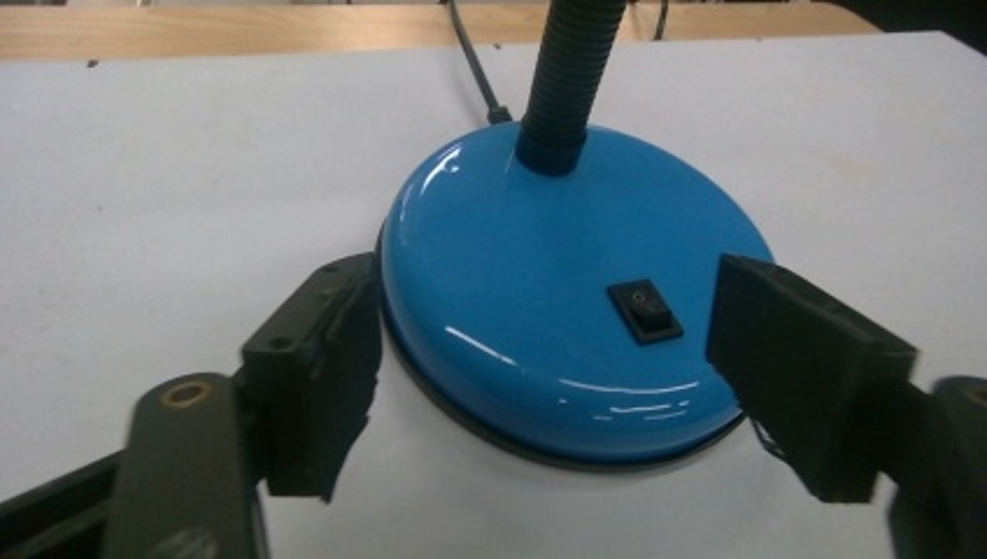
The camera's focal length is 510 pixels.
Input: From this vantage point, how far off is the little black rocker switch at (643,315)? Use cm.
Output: Looks like 14.5cm.
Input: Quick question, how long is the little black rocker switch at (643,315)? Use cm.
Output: Around 2.0cm, longest side.
